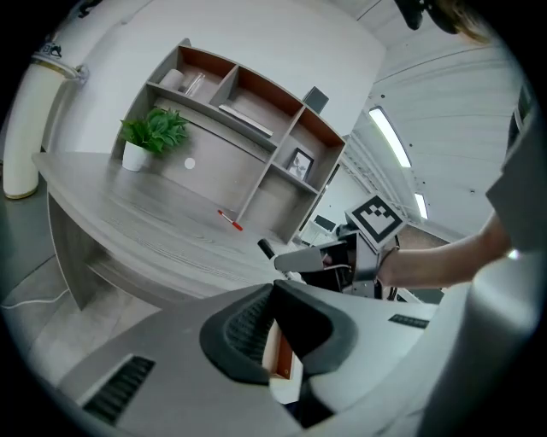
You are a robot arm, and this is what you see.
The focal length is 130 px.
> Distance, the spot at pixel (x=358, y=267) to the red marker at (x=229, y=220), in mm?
I'd say 437 millimeters.
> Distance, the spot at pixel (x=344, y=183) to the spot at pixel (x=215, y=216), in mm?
I'd say 4159 millimeters.
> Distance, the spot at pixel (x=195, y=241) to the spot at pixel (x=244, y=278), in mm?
I'd say 134 millimeters.
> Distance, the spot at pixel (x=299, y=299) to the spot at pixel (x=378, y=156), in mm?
I'd say 3566 millimeters.
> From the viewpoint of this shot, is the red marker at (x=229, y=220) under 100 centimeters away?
yes
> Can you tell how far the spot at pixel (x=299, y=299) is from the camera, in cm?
Somewhere near 7.4 centimeters.
